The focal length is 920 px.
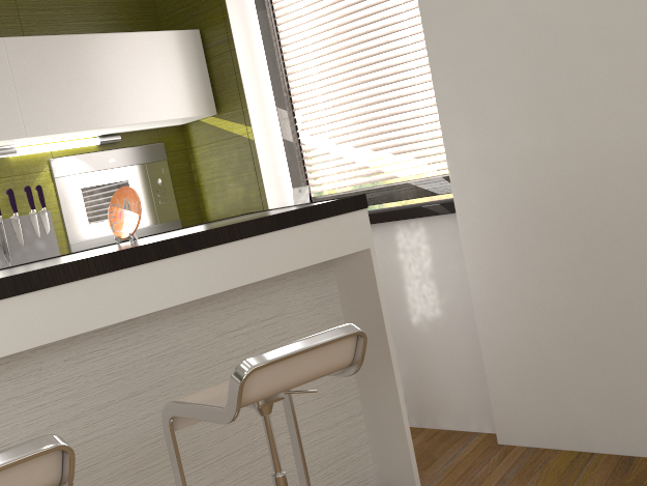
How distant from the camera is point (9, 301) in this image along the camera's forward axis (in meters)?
2.37

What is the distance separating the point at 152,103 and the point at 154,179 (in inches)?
19.5

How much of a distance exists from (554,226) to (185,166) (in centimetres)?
231

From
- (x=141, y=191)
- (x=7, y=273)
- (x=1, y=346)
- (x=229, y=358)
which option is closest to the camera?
(x=1, y=346)

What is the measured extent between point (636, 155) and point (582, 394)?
93cm

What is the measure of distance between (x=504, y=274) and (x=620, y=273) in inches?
19.3

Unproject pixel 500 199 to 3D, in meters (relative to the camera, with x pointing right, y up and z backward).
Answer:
(0.68, 0.17, -3.52)

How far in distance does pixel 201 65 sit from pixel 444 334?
1.88 metres

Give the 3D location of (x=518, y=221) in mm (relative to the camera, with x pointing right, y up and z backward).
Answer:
(740, 82, -3480)

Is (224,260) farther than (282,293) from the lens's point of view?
No

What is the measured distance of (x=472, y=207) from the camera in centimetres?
362

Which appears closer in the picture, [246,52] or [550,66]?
[550,66]

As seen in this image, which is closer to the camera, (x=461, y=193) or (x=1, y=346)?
(x=1, y=346)

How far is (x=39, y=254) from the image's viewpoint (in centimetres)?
422

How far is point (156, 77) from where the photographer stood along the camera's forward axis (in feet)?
14.8

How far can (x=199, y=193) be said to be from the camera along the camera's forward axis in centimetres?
502

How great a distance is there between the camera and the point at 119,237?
126 inches

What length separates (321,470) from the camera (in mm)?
3329

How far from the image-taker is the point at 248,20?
15.3ft

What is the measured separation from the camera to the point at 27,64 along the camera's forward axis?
4.06m

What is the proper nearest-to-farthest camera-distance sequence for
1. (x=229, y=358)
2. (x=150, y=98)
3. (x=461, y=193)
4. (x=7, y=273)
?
(x=7, y=273), (x=229, y=358), (x=461, y=193), (x=150, y=98)

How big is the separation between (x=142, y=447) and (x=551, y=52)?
1.93 metres

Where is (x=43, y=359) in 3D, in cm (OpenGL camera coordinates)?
(-80, -33, -263)
